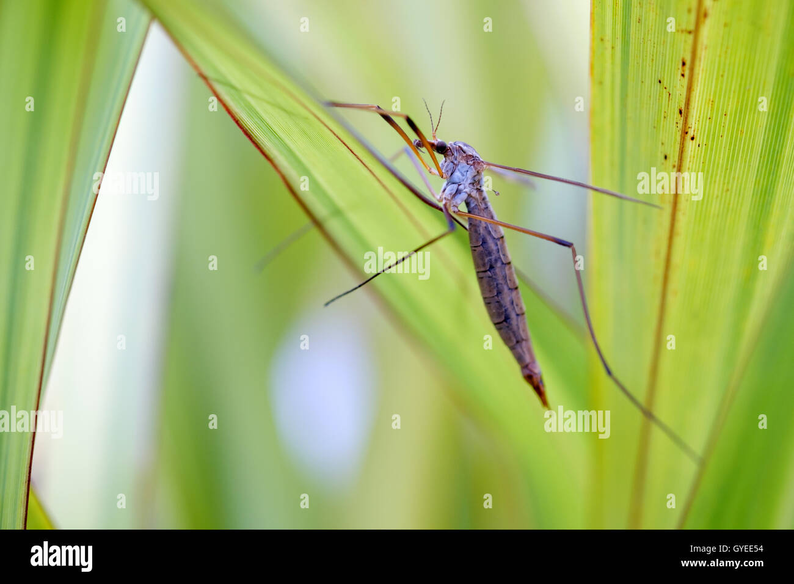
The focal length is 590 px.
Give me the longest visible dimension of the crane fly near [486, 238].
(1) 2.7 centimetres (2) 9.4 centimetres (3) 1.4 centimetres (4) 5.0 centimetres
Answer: (4) 5.0 centimetres
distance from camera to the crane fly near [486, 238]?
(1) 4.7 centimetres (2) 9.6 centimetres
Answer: (1) 4.7 centimetres
